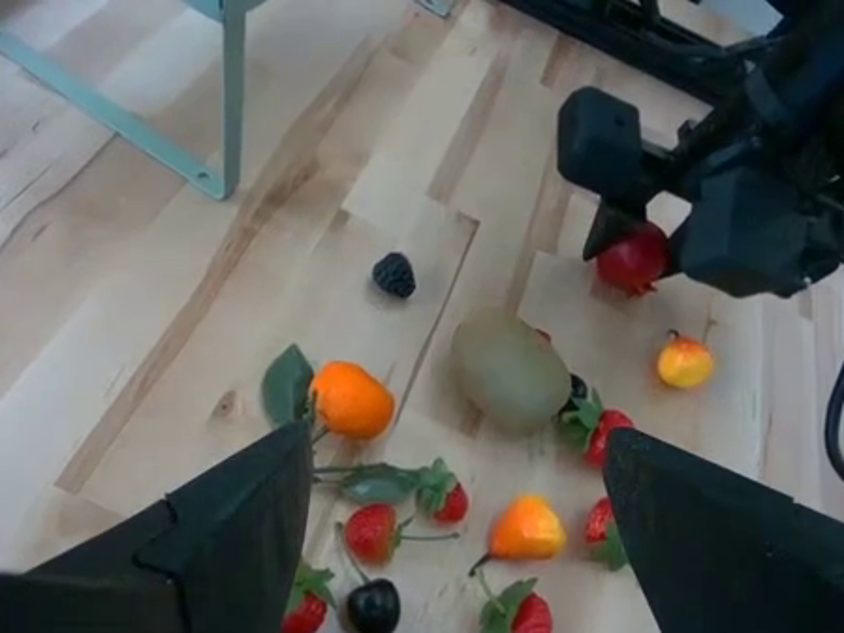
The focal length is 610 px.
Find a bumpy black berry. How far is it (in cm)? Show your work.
Location: (393, 271)
Edges: (380, 260), (412, 292)
Span in the image = sqrt((412 - 380)**2 + (292 - 260)**2) = 45 px
Real span ~ 2.6 cm
Distance from the camera = focal length * real span / span in the image = 610 * 2.6 / 45 = 35.2 cm
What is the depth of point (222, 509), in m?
0.072
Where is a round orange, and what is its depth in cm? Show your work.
Location: (356, 404)
Edges: (317, 375), (384, 429)
Span in the image = sqrt((384 - 317)**2 + (429 - 375)**2) = 86 px
Real span ~ 4.1 cm
Distance from the camera = focal length * real span / span in the image = 610 * 4.1 / 86 = 29.1 cm
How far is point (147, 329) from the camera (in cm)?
31.5
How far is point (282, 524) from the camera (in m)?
0.089
